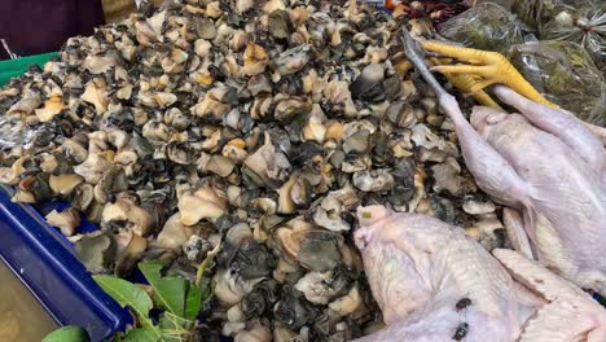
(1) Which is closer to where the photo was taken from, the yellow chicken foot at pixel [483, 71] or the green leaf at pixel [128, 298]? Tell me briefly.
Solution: Looks like the green leaf.
